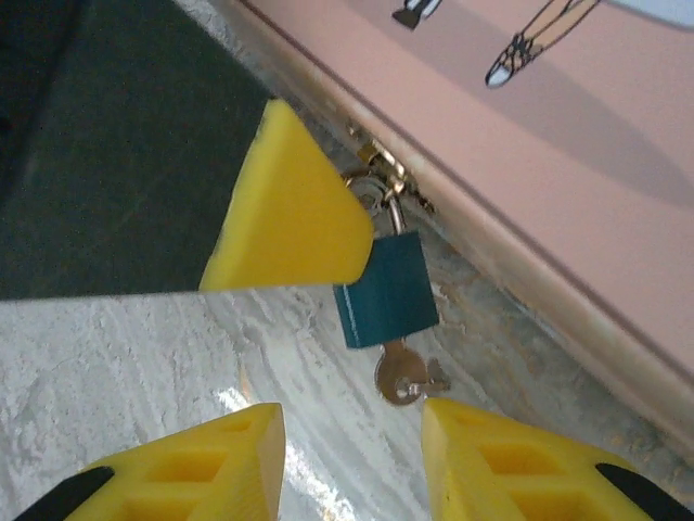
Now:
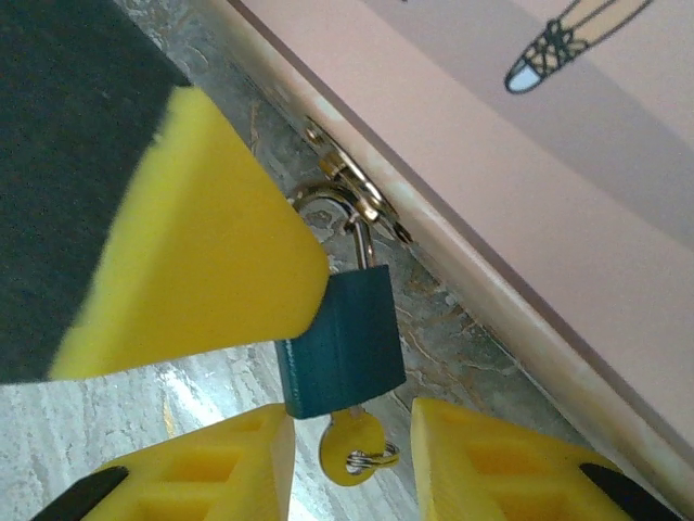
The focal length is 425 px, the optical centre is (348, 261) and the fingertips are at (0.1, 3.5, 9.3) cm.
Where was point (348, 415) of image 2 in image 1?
[397, 346]
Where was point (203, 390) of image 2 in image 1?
[273, 357]
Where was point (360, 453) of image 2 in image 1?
[408, 380]
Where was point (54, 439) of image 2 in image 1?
[151, 408]
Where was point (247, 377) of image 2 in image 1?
[310, 343]
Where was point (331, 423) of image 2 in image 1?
[384, 352]
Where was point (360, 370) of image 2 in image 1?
[402, 310]
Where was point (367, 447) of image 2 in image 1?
[413, 376]
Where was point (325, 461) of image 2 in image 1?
[382, 385]
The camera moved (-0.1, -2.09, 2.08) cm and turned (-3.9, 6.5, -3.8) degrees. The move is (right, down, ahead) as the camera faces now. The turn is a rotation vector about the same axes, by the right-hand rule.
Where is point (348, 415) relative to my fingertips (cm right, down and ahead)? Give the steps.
In image 1: (397, 346)
Lens distortion: small
Corrected for the turn = (397, 346) rotated by (3.9, -6.5, 3.8) degrees = (344, 317)
Shift in y = 317 - 415 = -98 px
Pixels from centre = 317 - 261 = 56 px
Depth = (focal length * move down - pixels from centre * move ahead) / shift = (425 * (-2.09) - 56 * 2.08) / (-98) = (-888.25 - 116.48) / (-98) = -1004.73 / (-98) = 10.3 cm
Right of the camera = (x - centre x) * depth / focal length = (348 - 348) * 10.3 / 425 = 0.0 cm
Down from the camera = (y - centre y) * depth / focal length = (415 - 261) * 10.3 / 425 = 3.7 cm
From the fingertips = (right, down, depth) - fingertips = (0.0, 3.7, 10.3) - (0.1, 3.5, 9.3) = (-0.1, 0.2, 1.0) cm
If I closed now, would that point be between the fingertips? maybe
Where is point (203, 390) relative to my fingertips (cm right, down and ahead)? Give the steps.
In image 1: (273, 357)
Lens distortion: small
Corrected for the turn = (273, 357) rotated by (3.9, -6.5, 3.8) degrees = (218, 322)
Shift in y = 322 - 390 = -68 px
Pixels from centre = 322 - 261 = 61 px
Depth = (focal length * move down - pixels from centre * move ahead) / shift = (425 * (-2.09) - 61 * 2.08) / (-68) = (-888.25 - 126.88) / (-68) = -1015.13 / (-68) = 14.9 cm
Right of the camera = (x - centre x) * depth / focal length = (203 - 348) * 14.9 / 425 = -5.1 cm
Down from the camera = (y - centre y) * depth / focal length = (390 - 261) * 14.9 / 425 = 4.5 cm
From the fingertips = (right, down, depth) - fingertips = (-5.1, 4.5, 14.9) - (0.1, 3.5, 9.3) = (-5.2, 1.0, 5.6) cm
If I closed now, would that point be between the fingertips? no
